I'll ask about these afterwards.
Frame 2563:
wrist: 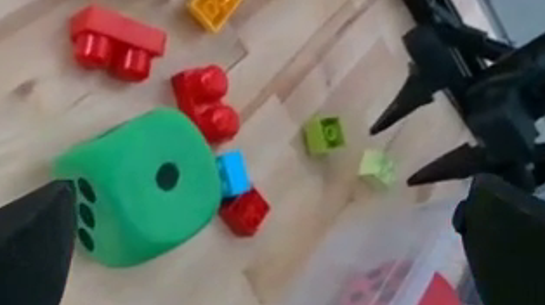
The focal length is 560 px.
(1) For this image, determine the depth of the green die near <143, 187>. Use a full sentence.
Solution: The z-distance from the camera to the green die near <143, 187> is 322 mm.
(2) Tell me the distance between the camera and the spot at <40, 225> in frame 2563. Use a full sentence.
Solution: The distance between the lens and the spot at <40, 225> in frame 2563 is 87 mm.
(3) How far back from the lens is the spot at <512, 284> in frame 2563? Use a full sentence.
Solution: The camera is separated from the spot at <512, 284> in frame 2563 by 95 mm.
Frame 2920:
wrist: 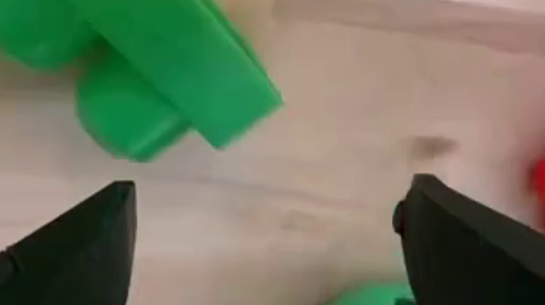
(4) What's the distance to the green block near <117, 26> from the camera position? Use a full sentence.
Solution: The image puts the green block near <117, 26> at a depth of 101 mm.
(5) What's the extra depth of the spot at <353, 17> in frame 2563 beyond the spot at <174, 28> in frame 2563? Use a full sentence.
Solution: The additional distance from the camera to the spot at <353, 17> in frame 2563, beyond the spot at <174, 28> in frame 2563, is 174 mm.
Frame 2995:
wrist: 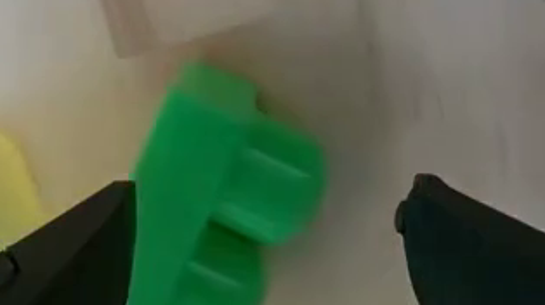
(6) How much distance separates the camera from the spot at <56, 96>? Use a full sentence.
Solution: From the viewpoint of this photo, the spot at <56, 96> is 145 mm away.
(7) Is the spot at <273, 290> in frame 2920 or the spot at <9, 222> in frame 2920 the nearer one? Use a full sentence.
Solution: When the spot at <273, 290> in frame 2920 and the spot at <9, 222> in frame 2920 are compared by distance to the camera, the closer is the spot at <9, 222> in frame 2920.
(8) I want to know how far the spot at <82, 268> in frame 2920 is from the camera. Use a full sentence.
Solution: The image puts the spot at <82, 268> in frame 2920 at a depth of 75 mm.
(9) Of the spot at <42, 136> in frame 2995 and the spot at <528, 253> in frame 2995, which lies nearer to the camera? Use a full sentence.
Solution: When the spot at <42, 136> in frame 2995 and the spot at <528, 253> in frame 2995 are compared by distance to the camera, the closer is the spot at <528, 253> in frame 2995.
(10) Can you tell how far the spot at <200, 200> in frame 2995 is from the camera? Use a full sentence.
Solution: The distance from the camera to the spot at <200, 200> in frame 2995 comes out to 117 mm.
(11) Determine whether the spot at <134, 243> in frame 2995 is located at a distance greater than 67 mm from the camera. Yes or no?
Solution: Yes
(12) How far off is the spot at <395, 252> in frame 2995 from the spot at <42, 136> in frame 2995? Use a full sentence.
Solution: The spot at <42, 136> in frame 2995 and the spot at <395, 252> in frame 2995 sit about 97 mm from each other.
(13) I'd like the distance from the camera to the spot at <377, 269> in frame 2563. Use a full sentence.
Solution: In camera coordinates, the spot at <377, 269> in frame 2563 has a depth of 546 mm.
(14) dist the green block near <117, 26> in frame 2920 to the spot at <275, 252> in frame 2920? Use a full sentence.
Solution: The Euclidean distance from the green block near <117, 26> in frame 2920 to the spot at <275, 252> in frame 2920 measures 104 mm.
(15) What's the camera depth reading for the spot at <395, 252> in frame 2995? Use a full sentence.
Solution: Measured from the camera, the spot at <395, 252> in frame 2995 is 145 mm away.
